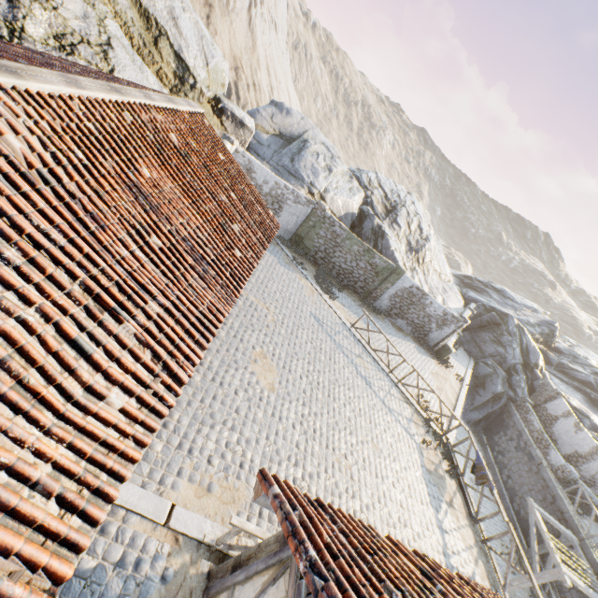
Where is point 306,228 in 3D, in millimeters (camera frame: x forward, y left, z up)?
(18078, -424, 4265)

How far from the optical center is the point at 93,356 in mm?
3154

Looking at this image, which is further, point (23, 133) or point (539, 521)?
point (539, 521)

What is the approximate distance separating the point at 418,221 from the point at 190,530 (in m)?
28.0

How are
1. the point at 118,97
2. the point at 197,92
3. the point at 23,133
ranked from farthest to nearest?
the point at 197,92
the point at 118,97
the point at 23,133

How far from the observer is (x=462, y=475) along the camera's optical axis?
39.8ft

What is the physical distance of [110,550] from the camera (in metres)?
4.73

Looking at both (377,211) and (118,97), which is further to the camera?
(377,211)

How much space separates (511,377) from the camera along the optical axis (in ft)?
82.7

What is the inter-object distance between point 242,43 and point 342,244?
97.2ft

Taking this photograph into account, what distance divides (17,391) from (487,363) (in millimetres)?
29873

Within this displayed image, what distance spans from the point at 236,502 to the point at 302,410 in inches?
137

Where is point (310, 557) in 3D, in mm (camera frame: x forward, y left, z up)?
(2344, -92, -2025)

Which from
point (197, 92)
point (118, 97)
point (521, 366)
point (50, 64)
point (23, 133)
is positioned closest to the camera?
point (23, 133)

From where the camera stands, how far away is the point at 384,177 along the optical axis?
28.4m

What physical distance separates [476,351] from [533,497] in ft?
36.7

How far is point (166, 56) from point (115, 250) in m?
13.6

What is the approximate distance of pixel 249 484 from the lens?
6.80 m

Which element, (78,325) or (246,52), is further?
(246,52)

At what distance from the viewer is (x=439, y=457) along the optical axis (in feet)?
40.7

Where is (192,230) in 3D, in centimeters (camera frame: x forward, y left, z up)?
(583, 209, 134)

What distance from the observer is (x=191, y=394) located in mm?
7473

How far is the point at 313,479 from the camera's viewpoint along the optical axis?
7930 mm
